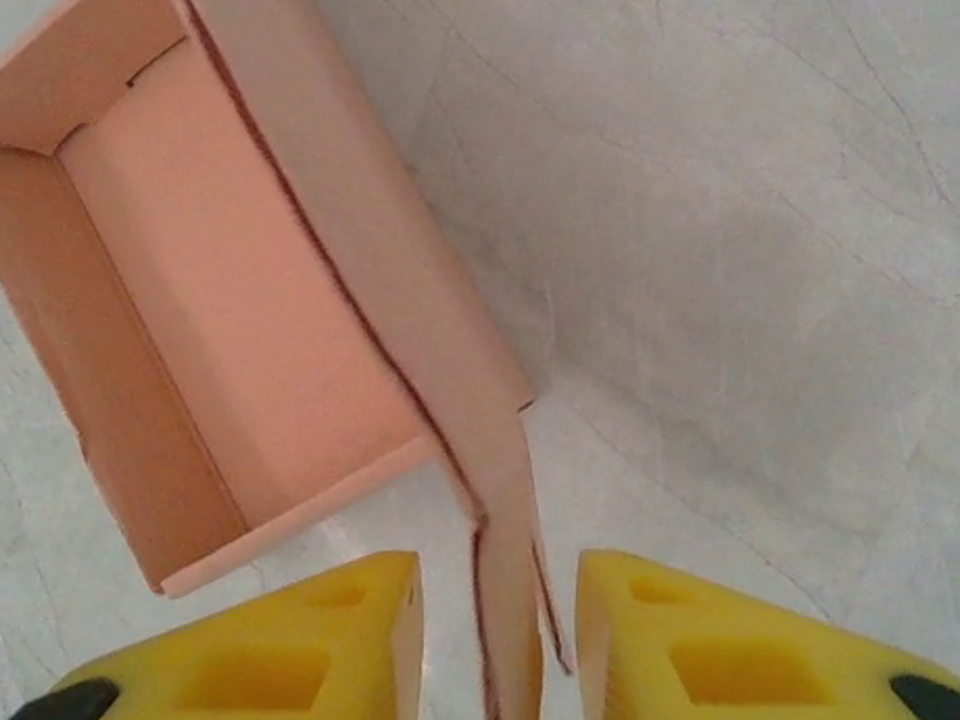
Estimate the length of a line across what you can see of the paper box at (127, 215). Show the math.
True size ≈ 15.0 cm
Opposite edges: (27, 38), (303, 527)
Apparent size = sqrt((303 - 27)^2 + (527 - 38)^2) = 562 px
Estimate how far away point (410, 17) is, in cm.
22.9
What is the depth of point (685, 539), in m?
0.212
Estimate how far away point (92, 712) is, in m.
0.061
